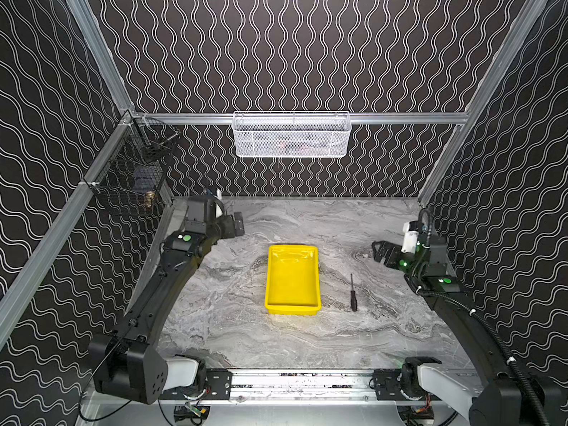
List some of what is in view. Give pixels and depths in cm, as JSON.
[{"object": "yellow plastic bin", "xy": [292, 287], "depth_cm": 94.5}, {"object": "white wire mesh basket", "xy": [294, 138], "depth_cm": 131.5}, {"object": "black wire mesh basket", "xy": [129, 171], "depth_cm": 96.1}]
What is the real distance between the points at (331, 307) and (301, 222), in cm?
38.6
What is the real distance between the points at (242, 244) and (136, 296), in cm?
42.7
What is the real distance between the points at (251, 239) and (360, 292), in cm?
46.4
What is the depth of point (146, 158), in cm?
93.4
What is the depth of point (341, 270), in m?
0.999
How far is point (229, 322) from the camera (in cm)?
87.9
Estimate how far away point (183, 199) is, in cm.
125.2
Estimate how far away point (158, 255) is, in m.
1.042
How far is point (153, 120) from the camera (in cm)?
93.1
